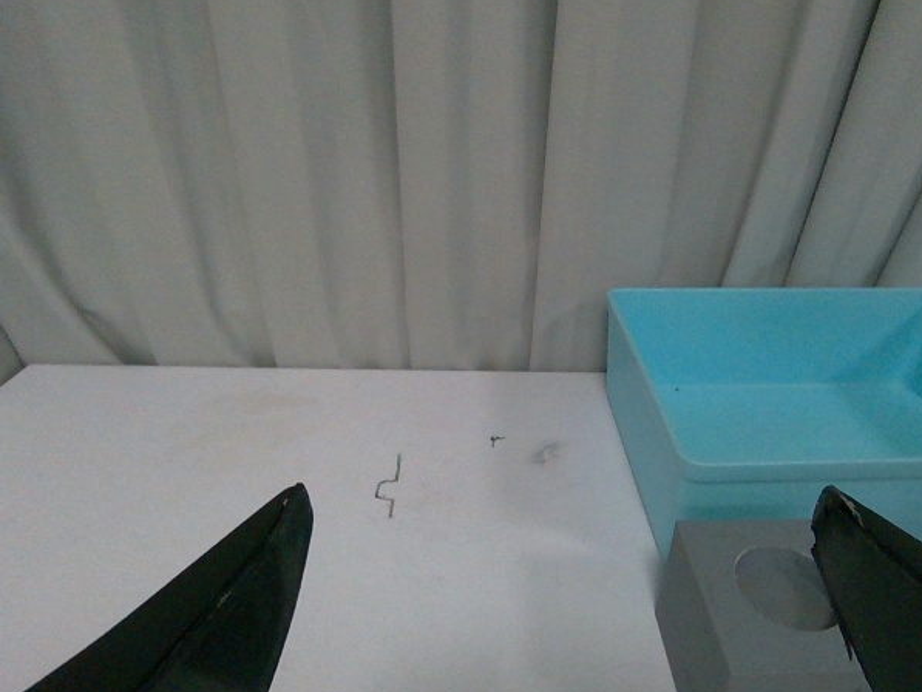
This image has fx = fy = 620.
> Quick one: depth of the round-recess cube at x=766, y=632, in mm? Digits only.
275
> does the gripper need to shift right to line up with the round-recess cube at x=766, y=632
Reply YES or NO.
YES
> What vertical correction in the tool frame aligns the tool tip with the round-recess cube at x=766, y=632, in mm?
173 down
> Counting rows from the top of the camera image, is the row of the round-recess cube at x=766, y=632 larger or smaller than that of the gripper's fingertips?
larger
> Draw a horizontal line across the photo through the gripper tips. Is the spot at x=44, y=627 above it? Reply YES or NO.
NO
